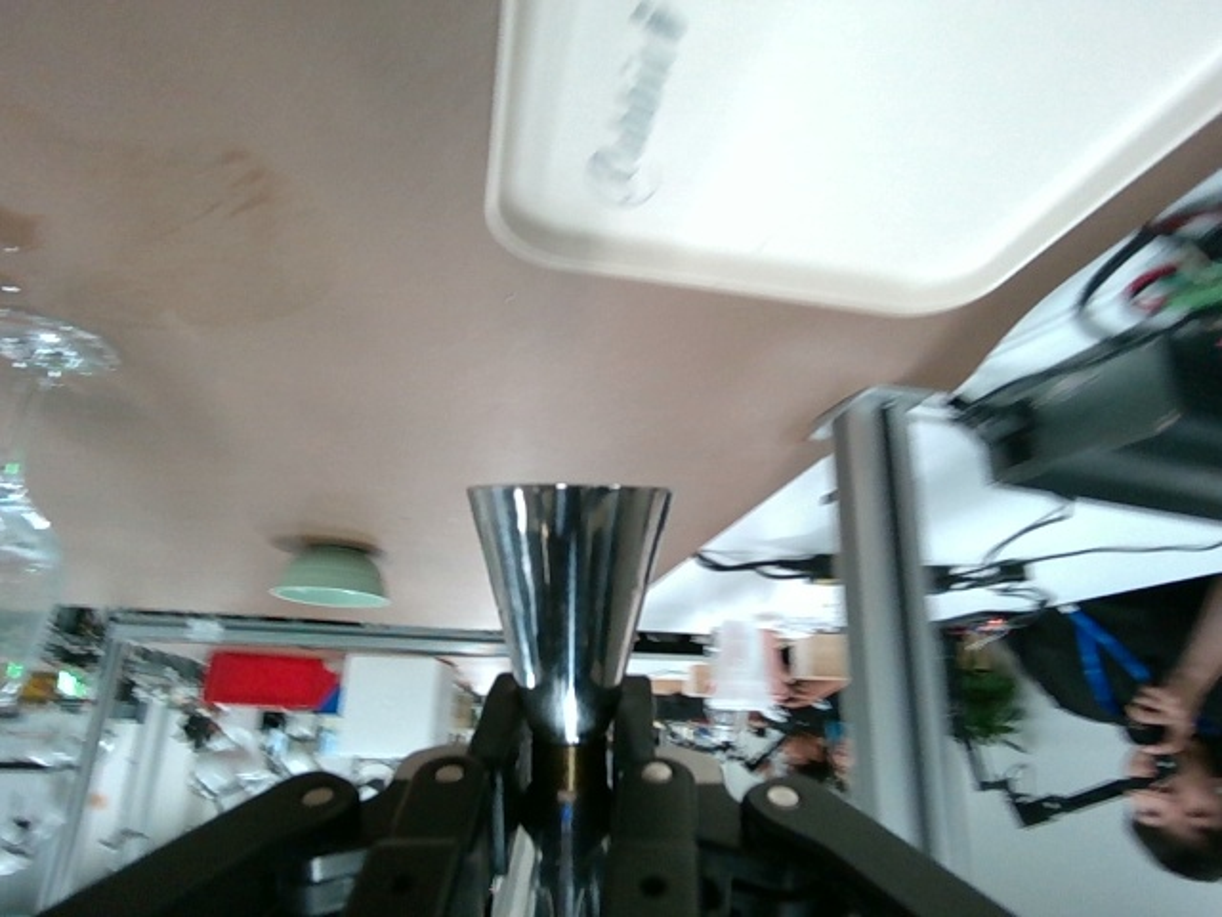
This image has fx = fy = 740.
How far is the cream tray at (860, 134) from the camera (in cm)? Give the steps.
True size ≈ 23.1 cm
Edge pixels: (489, 158), (1163, 158)
Size in the image = 1163 − 489 = 674 px
Depth = focal length × true size ÷ size in the image = 740 × 23.1 ÷ 674 = 25.4 cm
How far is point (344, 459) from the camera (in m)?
0.591
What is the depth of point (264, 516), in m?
0.763
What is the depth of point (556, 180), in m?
0.280
